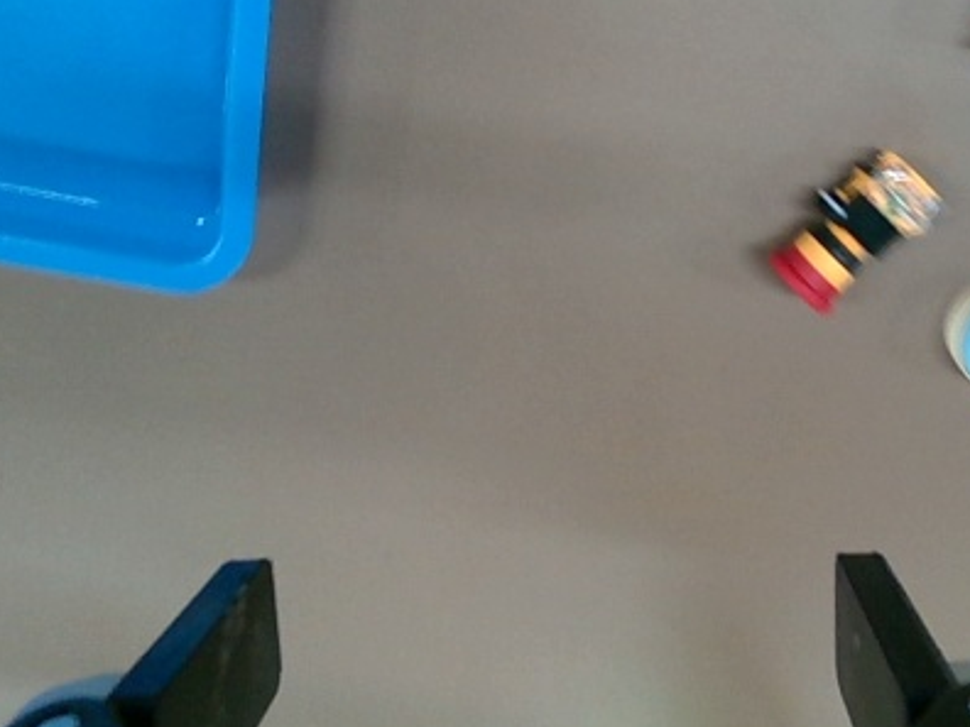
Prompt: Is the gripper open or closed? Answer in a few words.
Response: It is open.

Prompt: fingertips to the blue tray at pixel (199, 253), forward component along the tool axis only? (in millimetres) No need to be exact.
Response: 269

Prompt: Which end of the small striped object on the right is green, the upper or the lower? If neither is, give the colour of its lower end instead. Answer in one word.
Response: Red

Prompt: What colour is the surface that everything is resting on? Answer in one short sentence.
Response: The surface is a brownish grey.

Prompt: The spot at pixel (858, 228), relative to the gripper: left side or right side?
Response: right

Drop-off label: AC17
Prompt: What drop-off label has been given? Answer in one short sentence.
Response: The drop-off label is AC17.

